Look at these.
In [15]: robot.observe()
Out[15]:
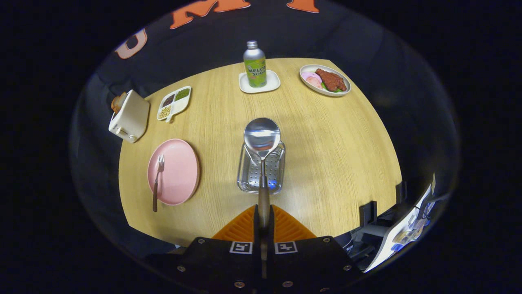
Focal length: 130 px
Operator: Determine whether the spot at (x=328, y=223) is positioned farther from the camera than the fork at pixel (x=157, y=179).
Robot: No
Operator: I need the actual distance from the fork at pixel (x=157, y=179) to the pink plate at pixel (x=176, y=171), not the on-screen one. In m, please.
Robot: 0.083 metres
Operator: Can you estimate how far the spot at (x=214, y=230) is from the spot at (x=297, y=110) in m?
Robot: 0.443 metres
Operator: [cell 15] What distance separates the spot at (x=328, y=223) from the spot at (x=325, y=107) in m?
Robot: 0.383 metres
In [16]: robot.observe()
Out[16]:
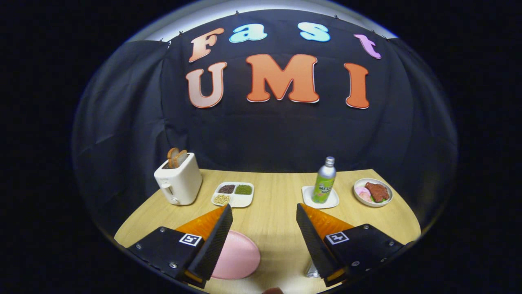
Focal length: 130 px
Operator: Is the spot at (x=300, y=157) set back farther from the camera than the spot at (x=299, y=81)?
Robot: Yes
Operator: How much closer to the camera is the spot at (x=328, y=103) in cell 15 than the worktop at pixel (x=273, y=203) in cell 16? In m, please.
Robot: 0.083 metres
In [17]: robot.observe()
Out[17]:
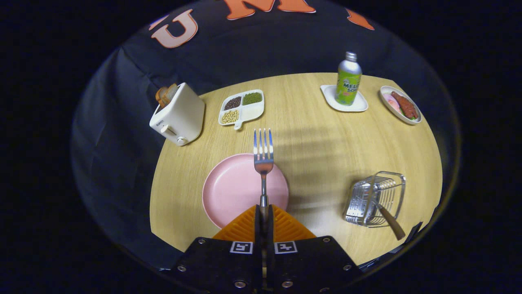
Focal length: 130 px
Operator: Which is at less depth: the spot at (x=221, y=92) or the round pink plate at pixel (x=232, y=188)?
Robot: The round pink plate at pixel (x=232, y=188)
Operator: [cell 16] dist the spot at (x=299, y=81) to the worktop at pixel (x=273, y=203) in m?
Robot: 0.643 metres
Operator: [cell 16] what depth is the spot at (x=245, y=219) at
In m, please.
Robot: 0.381 metres
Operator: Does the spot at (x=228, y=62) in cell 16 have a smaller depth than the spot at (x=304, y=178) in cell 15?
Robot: No
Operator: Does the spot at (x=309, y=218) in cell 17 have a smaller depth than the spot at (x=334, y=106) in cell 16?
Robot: Yes
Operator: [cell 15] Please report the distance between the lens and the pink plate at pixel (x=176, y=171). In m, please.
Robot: 0.318 metres
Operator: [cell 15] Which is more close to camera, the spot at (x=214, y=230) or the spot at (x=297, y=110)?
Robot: The spot at (x=214, y=230)
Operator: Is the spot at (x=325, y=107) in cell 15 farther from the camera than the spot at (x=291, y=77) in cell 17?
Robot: No
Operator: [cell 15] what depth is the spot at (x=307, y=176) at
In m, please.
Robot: 0.302 metres
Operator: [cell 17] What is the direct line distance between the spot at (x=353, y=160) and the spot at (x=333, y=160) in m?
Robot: 0.053 metres
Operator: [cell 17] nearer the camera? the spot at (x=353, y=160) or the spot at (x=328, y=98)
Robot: The spot at (x=353, y=160)
